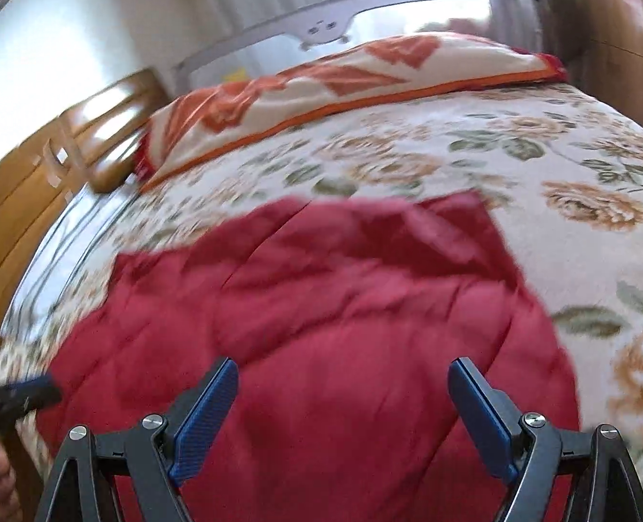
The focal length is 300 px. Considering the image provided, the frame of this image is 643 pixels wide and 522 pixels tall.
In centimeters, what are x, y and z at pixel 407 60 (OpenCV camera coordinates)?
(24.6, -61.5, 72.8)

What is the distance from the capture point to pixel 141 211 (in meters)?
0.753

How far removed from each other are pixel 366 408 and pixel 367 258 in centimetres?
9.7

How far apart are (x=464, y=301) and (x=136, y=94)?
1.794 meters

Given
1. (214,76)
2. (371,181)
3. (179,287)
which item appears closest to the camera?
(179,287)

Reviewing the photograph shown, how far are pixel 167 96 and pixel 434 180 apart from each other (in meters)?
1.736

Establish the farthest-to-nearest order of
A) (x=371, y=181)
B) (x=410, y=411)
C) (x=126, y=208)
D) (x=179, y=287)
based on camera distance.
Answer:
(x=126, y=208) → (x=371, y=181) → (x=179, y=287) → (x=410, y=411)

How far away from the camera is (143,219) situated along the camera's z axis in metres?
0.686

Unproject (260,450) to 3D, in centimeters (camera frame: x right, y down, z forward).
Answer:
(-2.8, 8.3, 11.0)

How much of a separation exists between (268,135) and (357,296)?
2.557 feet

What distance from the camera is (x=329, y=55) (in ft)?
2.915

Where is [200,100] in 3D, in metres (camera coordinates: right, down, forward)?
(-0.462, -0.606, 0.934)

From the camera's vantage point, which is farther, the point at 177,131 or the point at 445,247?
the point at 177,131

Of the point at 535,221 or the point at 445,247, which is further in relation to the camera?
the point at 535,221

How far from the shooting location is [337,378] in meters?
0.129

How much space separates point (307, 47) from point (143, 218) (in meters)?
1.122

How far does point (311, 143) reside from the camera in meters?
0.649

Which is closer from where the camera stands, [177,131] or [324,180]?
[324,180]

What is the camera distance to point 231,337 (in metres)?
0.162

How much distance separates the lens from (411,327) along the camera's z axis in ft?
0.470

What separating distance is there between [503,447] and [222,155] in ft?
3.033

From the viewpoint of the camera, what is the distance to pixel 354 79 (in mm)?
766

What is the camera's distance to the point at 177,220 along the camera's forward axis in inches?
22.89
